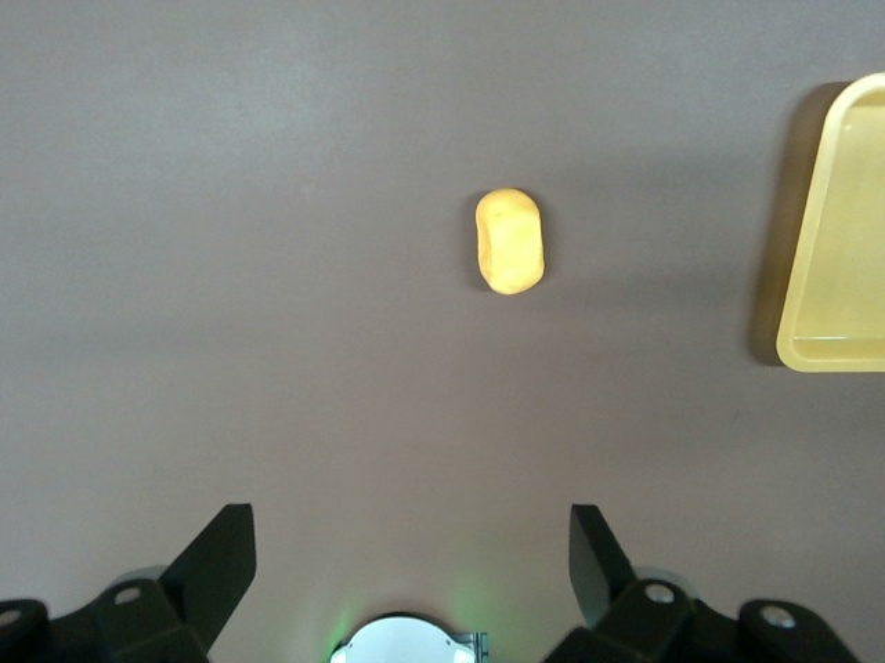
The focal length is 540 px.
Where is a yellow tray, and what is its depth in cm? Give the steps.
Pixel: (831, 330)
Endpoints: (831, 108), (831, 370)
Apparent size = 370 - 108 = 262 px
True size: about 24.0 cm
Distance from the camera = focal length * true size / apparent size = 540 * 24.0 / 262 = 49.5 cm
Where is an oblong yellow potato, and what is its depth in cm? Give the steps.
Pixel: (508, 217)
Endpoints: (506, 189), (513, 294)
Apparent size = sqrt((513 - 506)^2 + (294 - 189)^2) = 105 px
True size: about 9.1 cm
Distance from the camera = focal length * true size / apparent size = 540 * 9.1 / 105 = 46.8 cm
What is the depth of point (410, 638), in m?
0.662
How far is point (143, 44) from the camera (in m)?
0.452
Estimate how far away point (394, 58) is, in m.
0.448
